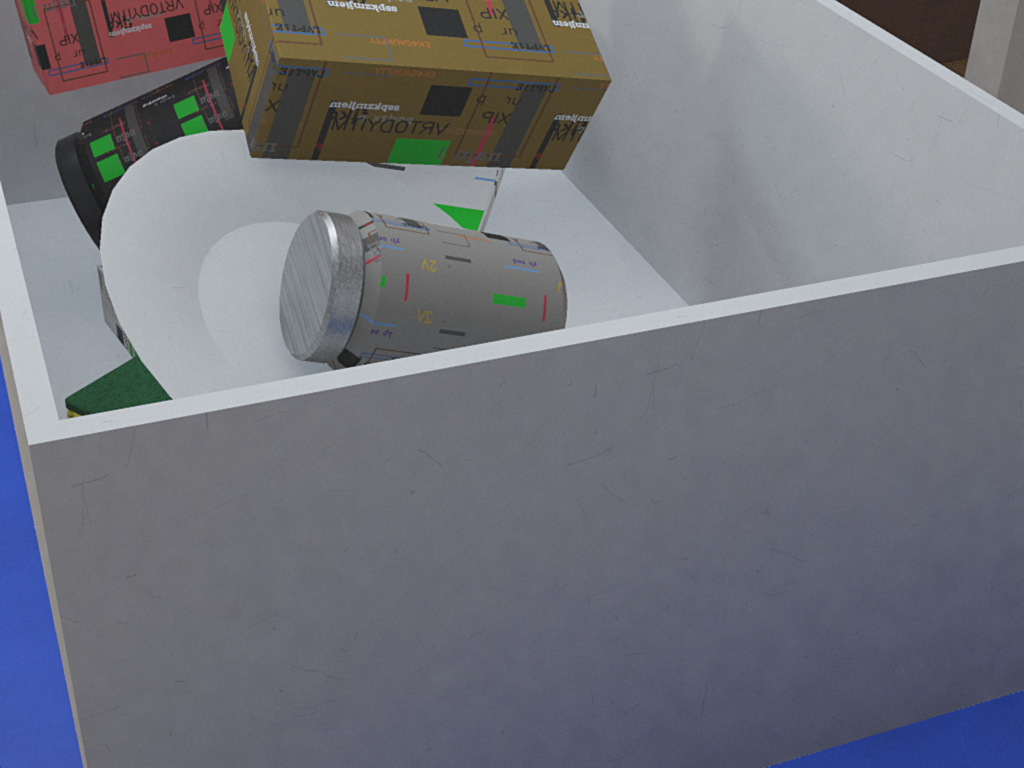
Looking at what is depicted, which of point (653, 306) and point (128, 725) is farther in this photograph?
point (653, 306)

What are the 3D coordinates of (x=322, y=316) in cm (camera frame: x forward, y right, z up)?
(61.3, -7.8, 2.8)

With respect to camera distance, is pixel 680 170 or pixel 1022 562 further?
pixel 680 170

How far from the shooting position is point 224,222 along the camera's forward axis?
0.68 m

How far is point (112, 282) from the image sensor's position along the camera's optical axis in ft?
1.99

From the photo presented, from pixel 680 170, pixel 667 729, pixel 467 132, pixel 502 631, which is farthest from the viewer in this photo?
pixel 680 170

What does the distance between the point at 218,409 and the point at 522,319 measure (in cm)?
25.7

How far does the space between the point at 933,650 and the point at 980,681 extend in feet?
0.13

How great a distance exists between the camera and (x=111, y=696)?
447 millimetres

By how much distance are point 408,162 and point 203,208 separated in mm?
114

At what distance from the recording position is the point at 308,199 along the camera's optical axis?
0.72 m

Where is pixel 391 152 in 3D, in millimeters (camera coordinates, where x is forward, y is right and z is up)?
(732, -60, 114)

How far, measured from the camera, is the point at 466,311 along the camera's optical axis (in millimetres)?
634

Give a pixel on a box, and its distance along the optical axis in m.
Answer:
(414, 80), 0.694 m

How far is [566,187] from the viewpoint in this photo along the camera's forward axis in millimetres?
1021

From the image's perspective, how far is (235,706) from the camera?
1.538 feet

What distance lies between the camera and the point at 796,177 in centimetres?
75.2

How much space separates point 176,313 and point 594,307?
32.5 cm
